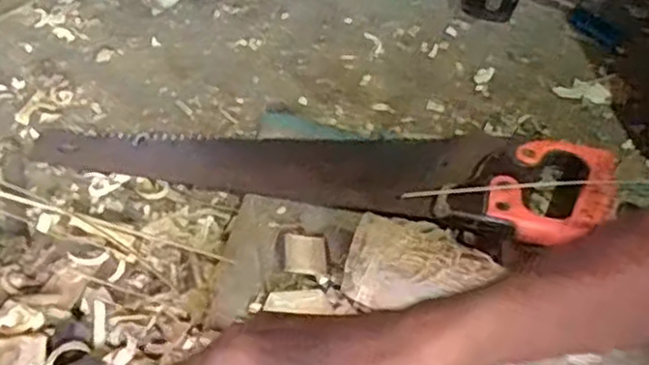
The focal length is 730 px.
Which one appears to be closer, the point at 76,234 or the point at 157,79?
the point at 76,234

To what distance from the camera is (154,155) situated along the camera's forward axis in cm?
65.0

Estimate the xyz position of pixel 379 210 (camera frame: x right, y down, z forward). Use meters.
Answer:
(0.047, 0.023, 0.618)

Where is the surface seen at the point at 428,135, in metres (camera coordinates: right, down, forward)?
(0.100, -0.045, 0.693)

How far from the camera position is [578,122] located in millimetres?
715

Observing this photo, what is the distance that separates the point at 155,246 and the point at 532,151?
338 mm

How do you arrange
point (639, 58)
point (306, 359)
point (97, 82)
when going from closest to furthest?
1. point (306, 359)
2. point (97, 82)
3. point (639, 58)

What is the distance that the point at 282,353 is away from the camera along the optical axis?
13.82 inches

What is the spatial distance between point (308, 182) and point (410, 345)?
300mm

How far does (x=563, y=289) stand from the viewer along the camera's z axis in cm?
36.6

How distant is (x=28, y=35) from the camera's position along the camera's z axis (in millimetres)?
740

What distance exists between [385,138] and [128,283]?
266 millimetres

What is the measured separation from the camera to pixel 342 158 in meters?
0.655

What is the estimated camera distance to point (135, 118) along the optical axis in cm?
68.2

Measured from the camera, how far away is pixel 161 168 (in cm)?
64.3

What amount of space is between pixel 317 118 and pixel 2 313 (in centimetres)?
32.0

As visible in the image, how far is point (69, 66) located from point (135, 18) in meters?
0.094

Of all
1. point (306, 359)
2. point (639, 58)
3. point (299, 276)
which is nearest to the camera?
point (306, 359)

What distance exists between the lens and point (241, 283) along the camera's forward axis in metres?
0.564

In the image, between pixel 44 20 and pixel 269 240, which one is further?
pixel 44 20

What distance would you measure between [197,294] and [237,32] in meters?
0.314

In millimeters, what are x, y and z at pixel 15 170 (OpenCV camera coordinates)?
(-269, -11, 637)

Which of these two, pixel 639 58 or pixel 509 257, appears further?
pixel 639 58
